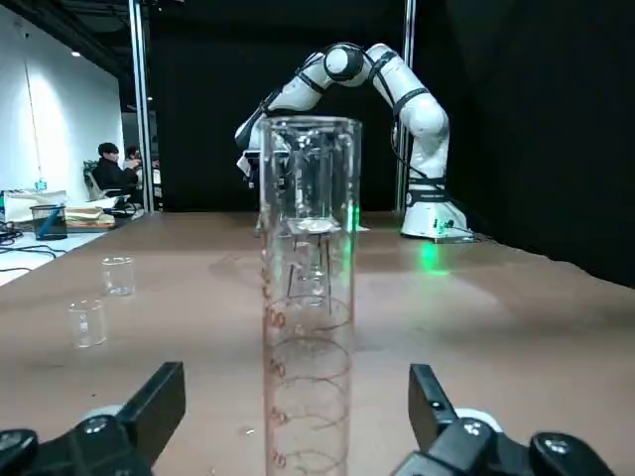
[request] Work out whether the surface at (108, 205) or the cylinder @ (310, 398) is the more distant one.
[A] the surface at (108, 205)
[B] the cylinder @ (310, 398)
[reply] [A]
[request] whats closer to the camera the surface at (233, 223) or the surface at (26, 251)
[A] the surface at (26, 251)
[B] the surface at (233, 223)
[reply] [A]
[request] Which sits further from the lens, the surface at (188, 246) or the surface at (419, 412)?
[A] the surface at (188, 246)
[B] the surface at (419, 412)
[reply] [A]
[request] In this picture, how far from the camera is the surface at (456, 61)?
[A] 78.8 cm
[B] 136.4 cm
[reply] [B]
[request] What is the distance between the camera and the surface at (53, 415)?
[A] 65.3 cm
[B] 18.4 cm
[C] 34.7 cm
[D] 9.8 cm
[reply] [C]
[request] Kindly provide the distance between the surface at (233, 223) and the cylinder @ (310, 398).
[A] 134.2 cm
[B] 214.3 cm
[C] 342.3 cm
[reply] [A]
